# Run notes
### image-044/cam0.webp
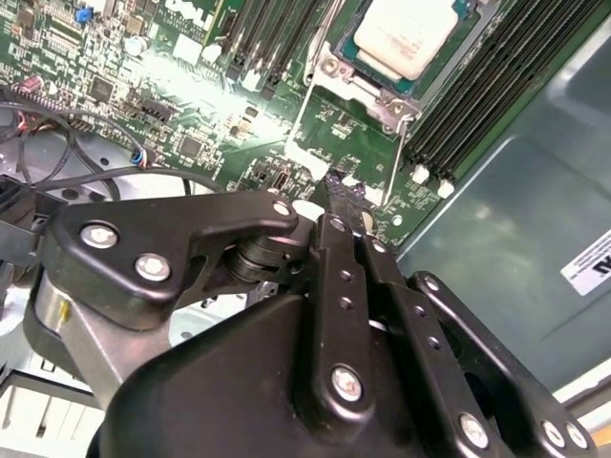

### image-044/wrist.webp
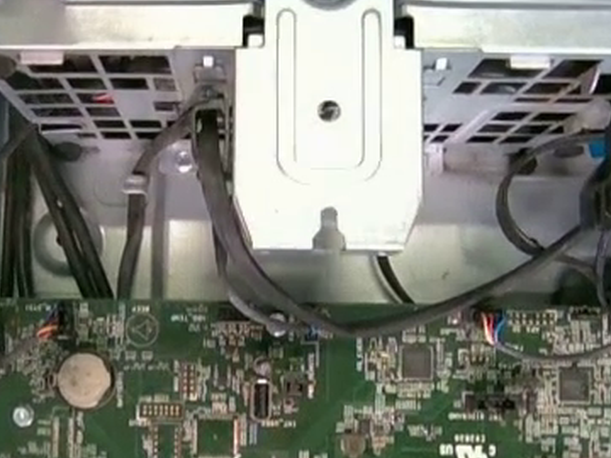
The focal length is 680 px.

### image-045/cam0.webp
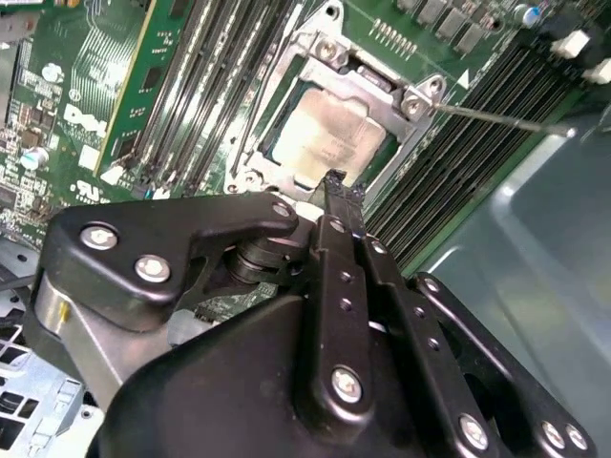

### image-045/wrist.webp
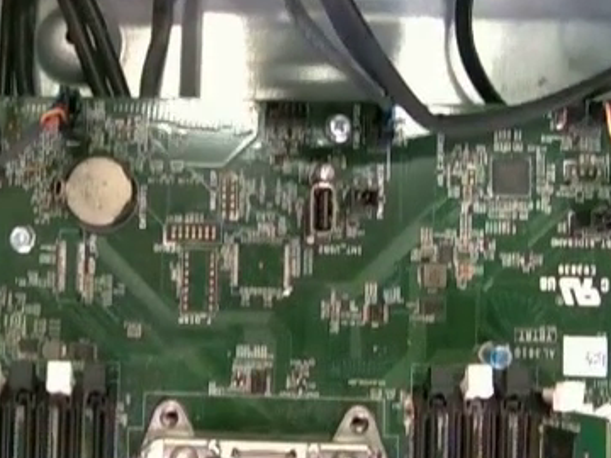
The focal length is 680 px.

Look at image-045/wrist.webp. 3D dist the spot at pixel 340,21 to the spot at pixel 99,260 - 9.6 cm
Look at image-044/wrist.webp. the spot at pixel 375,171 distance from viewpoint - 17.8 cm
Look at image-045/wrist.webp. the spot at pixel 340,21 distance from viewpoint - 15.9 cm
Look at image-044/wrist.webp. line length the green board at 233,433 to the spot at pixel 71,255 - 9.3 cm
